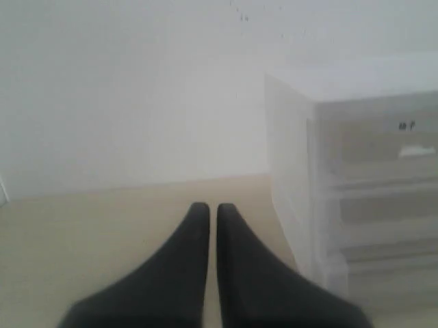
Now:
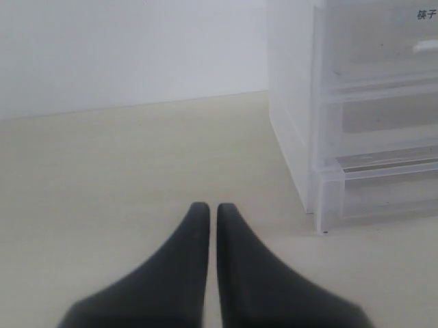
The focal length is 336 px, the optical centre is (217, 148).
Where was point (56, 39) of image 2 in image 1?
[75, 127]
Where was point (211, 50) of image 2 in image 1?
[216, 136]
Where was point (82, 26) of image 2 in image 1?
[100, 116]
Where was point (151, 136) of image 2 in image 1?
[158, 217]
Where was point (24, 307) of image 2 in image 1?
out of view
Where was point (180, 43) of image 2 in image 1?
[188, 129]
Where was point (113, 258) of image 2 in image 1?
out of view
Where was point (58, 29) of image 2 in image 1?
[78, 118]
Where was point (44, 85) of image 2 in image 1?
[59, 168]
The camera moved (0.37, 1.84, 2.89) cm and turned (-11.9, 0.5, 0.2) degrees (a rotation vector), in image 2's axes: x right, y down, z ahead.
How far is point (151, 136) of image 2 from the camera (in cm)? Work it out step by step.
In image 1: (158, 217)
Lens distortion: small
Without the rotation = (158, 217) rotated by (11.9, -0.5, -0.2) degrees = (156, 147)
Parallax in y = 147 - 136 = 11 px
Pixels from centre = 147 - 148 = -1 px
Depth = (focal length × move down - pixels from centre × move ahead) / parallax = (336 × 1.84 - (-1) × 2.89) / 11 = (618.24 - (-2.89)) / 11 = 621.13 / 11 = 56.5 cm
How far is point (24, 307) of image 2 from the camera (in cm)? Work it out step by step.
In image 1: out of view, so can't triangulate
Depth ≈ 31.0 cm
